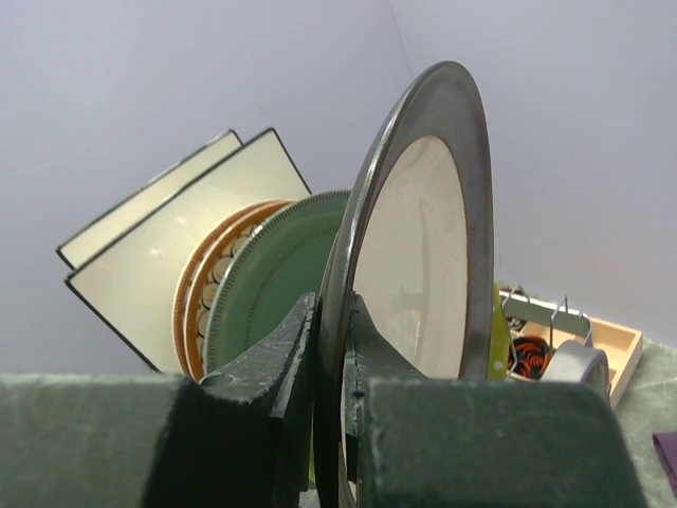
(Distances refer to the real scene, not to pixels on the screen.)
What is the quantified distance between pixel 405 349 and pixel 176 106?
48.1cm

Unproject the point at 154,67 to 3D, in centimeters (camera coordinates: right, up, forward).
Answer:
(-24.1, 23.3, 51.9)

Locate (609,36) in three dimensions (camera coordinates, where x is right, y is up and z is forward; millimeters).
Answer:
(297, 243, 463)

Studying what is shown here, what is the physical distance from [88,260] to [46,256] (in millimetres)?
276

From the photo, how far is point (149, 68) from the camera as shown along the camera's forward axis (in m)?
0.516

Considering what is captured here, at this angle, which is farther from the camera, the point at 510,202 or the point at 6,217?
the point at 510,202

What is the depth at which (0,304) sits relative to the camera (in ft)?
1.624

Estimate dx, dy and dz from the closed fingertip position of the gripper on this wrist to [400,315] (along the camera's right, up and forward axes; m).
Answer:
(0.032, -0.013, 0.058)

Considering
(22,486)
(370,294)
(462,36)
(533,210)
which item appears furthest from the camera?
(533,210)

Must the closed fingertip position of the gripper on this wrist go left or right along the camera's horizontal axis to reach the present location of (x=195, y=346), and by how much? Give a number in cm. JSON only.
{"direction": "left", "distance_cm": 10.7}

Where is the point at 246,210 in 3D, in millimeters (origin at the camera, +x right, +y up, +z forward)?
(-82, 35, 344)

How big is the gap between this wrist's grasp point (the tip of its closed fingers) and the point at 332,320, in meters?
0.041

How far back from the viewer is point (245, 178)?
14.76 inches

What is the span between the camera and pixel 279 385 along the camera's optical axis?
75 mm

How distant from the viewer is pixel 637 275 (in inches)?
24.42

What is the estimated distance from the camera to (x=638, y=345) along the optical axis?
0.615 m

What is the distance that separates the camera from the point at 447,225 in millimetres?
234

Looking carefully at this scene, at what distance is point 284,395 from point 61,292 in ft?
1.889

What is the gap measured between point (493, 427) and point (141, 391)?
2.8cm

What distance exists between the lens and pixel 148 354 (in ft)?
1.092

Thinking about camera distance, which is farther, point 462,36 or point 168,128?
point 462,36

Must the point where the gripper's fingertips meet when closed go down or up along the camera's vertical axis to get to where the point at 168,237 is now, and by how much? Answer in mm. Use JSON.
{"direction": "up", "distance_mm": 30}

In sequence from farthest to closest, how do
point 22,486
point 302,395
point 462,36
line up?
point 462,36, point 302,395, point 22,486

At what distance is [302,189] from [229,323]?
0.190m

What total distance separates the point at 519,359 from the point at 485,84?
43.3 cm

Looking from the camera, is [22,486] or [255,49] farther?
[255,49]

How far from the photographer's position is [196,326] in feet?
1.012
